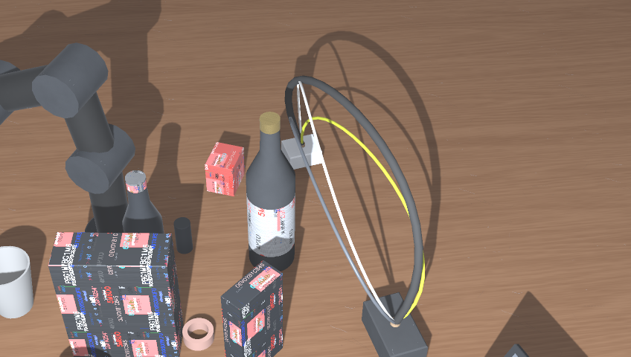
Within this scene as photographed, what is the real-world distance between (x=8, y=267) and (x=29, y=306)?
0.228ft

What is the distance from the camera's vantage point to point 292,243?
1474 millimetres

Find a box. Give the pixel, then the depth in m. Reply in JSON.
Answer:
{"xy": [117, 294], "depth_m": 1.258}

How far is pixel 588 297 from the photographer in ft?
4.821

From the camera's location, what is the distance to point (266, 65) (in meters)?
1.889

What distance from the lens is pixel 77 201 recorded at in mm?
1595

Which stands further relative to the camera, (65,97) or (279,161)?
(279,161)

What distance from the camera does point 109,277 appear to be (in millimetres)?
1233

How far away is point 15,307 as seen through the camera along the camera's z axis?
1390mm

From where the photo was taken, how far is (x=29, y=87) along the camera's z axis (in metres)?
1.304

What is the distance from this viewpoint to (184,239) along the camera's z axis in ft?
4.880

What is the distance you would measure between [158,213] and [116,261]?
0.547ft

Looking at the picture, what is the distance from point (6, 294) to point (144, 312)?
0.759 ft

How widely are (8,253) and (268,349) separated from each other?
430mm

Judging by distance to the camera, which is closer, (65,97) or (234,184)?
(65,97)

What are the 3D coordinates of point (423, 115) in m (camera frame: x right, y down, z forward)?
(0.213, -0.124, 1.785)

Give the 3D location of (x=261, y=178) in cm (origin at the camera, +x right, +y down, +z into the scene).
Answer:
(-8.0, 0.1, 135.3)
